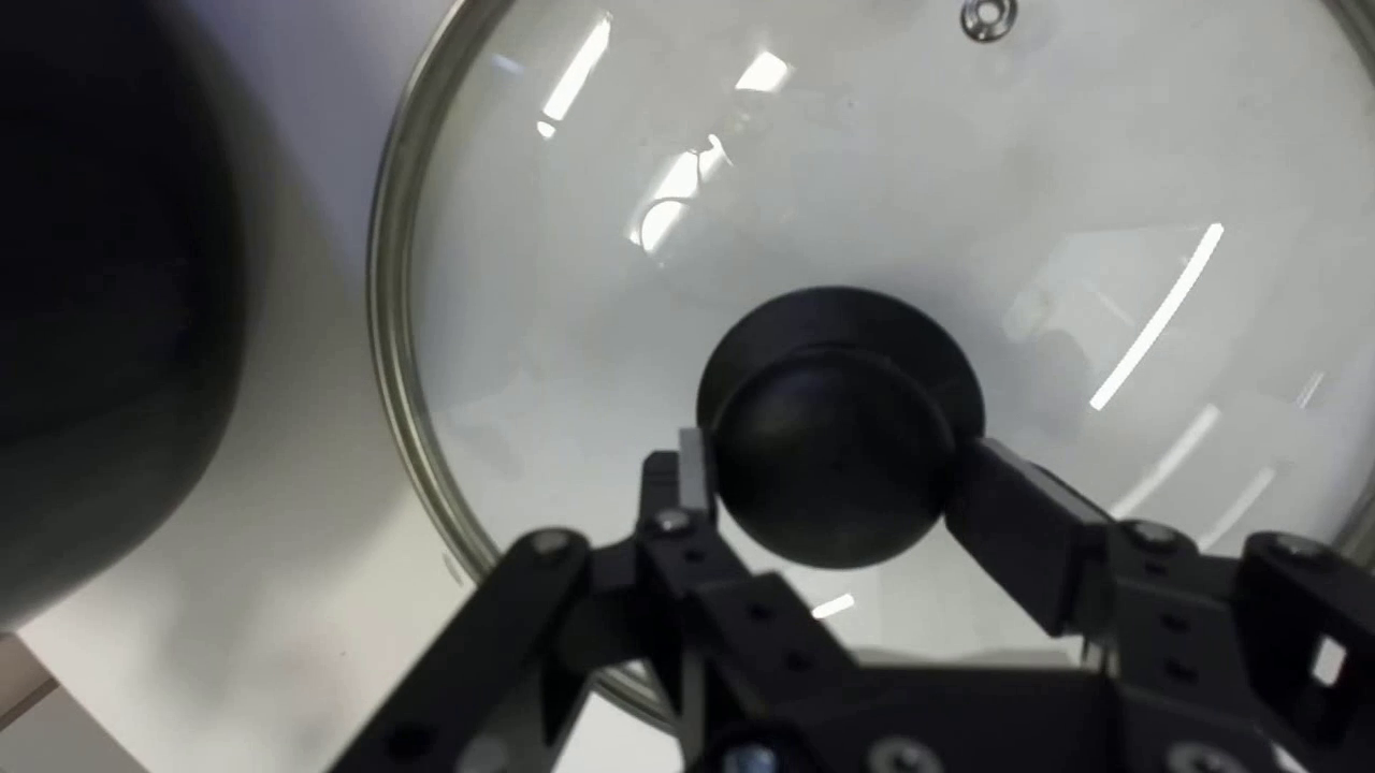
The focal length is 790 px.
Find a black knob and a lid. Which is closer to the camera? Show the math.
Black knob: pixel (837, 473), depth ≈ 15.8 cm
Lid: pixel (858, 194), depth ≈ 18.6 cm
Depths: 15.8 < 18.6
Answer: black knob
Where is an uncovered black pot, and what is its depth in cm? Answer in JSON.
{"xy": [103, 322], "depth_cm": 16.7}
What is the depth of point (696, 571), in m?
0.112
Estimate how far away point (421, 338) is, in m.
0.229
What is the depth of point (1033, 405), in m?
0.196
